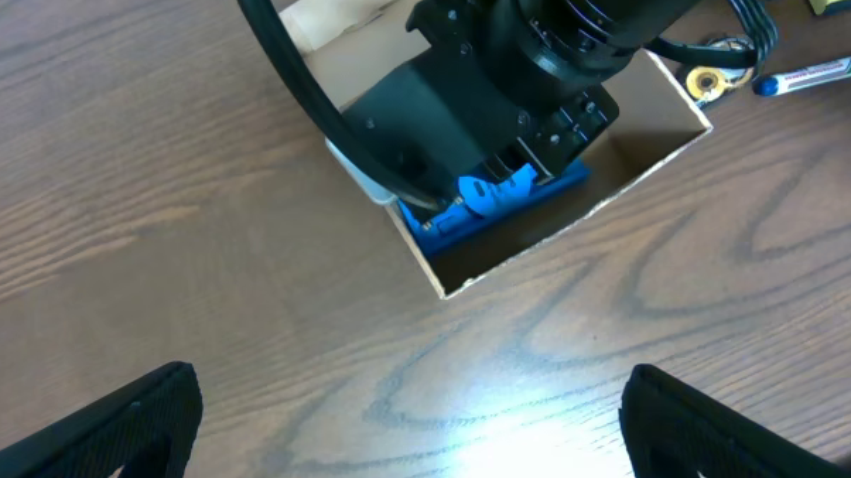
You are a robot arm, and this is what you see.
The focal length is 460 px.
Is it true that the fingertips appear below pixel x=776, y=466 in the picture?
no
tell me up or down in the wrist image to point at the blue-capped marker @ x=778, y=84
up
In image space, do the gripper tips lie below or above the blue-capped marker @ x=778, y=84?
below
